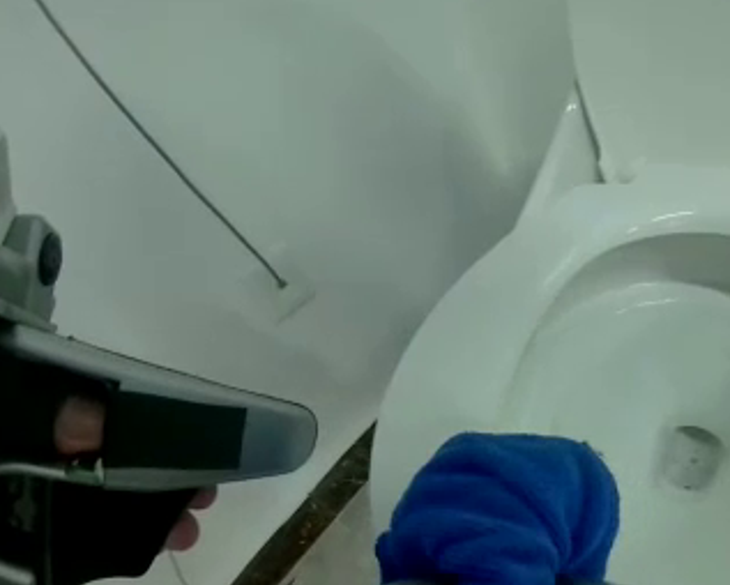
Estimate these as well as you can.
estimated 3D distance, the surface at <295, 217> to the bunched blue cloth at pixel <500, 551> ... 605 mm
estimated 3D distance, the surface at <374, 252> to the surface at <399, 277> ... 77 mm
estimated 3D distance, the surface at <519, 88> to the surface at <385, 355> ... 633 mm
